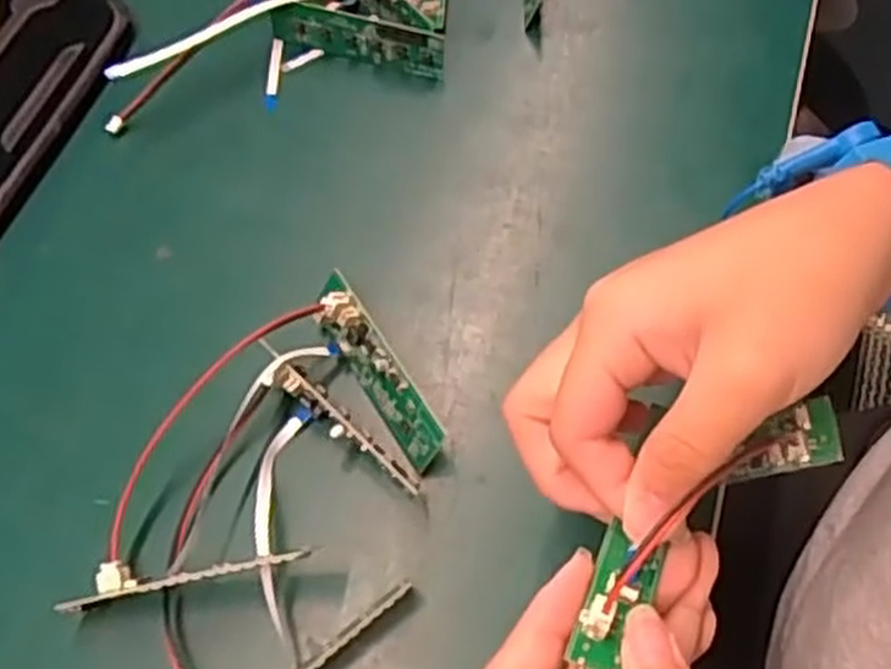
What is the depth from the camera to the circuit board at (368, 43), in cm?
41.5
